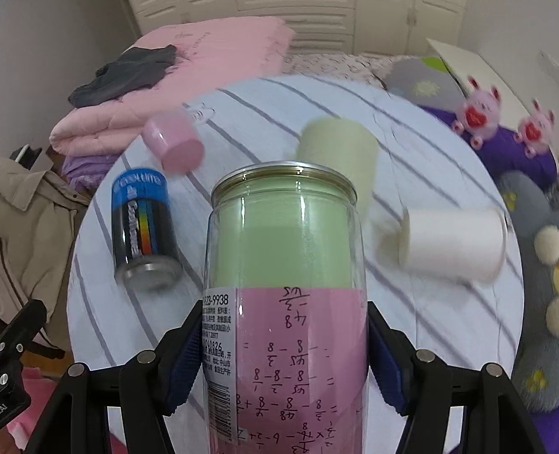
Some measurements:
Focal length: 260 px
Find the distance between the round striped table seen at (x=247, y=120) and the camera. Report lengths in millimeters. 327
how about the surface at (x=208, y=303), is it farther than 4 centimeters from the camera Yes
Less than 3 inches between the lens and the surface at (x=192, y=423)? No
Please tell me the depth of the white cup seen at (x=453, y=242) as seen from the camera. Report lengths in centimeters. 16.5
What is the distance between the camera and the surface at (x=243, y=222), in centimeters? 9.0
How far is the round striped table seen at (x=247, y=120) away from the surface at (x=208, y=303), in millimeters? 294
